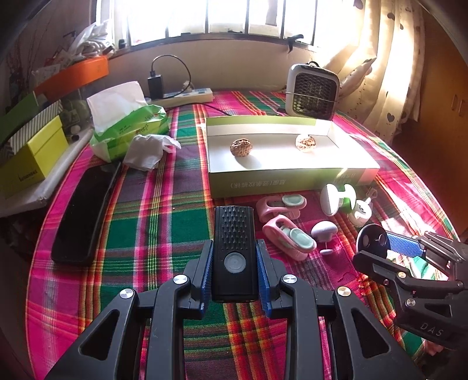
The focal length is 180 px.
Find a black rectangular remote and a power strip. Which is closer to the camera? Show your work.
Black rectangular remote: at (234, 283), depth ~ 9.3 cm
Power strip: at (202, 95), depth ~ 41.1 cm
Comparison: 9.3 < 41.1
Closer to the camera: black rectangular remote
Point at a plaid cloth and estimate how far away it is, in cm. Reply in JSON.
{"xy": [158, 223], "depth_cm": 17.1}
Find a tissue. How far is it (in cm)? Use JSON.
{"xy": [145, 150], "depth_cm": 22.6}
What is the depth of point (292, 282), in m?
0.074
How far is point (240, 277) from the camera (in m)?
0.095
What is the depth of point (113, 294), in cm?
11.6
